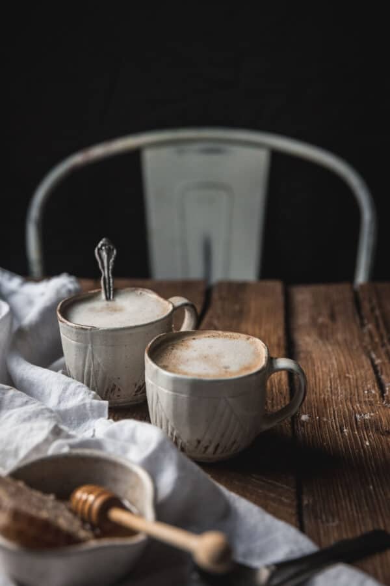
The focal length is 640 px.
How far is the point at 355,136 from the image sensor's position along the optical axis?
1662 mm

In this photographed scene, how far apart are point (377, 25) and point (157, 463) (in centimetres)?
143

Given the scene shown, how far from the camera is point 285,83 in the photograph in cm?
163

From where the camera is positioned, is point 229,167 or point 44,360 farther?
point 229,167

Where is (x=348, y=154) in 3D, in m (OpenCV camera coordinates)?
(0.40, -0.36, 1.68)

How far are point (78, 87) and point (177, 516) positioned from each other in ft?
4.75

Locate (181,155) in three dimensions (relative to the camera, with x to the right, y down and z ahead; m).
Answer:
(-0.03, -0.31, 1.47)

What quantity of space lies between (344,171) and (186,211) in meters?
0.37

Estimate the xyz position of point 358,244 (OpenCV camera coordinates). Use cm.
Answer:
(44, -13, 174)

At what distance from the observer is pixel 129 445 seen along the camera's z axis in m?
0.52

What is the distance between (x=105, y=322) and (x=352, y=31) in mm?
1255

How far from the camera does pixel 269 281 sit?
1094 millimetres

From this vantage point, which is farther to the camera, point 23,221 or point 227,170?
point 23,221

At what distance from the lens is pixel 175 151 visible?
4.81 feet

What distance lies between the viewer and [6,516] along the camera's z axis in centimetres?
38

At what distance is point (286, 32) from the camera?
159cm

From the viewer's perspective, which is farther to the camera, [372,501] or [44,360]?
[44,360]

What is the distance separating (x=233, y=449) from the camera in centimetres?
55

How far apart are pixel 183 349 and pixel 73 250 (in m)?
1.28

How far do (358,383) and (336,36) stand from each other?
115 cm

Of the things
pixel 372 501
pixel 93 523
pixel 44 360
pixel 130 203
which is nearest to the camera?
pixel 93 523

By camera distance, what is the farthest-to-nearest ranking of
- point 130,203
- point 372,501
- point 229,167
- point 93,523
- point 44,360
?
1. point 130,203
2. point 229,167
3. point 44,360
4. point 372,501
5. point 93,523

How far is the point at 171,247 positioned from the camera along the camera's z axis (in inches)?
59.6
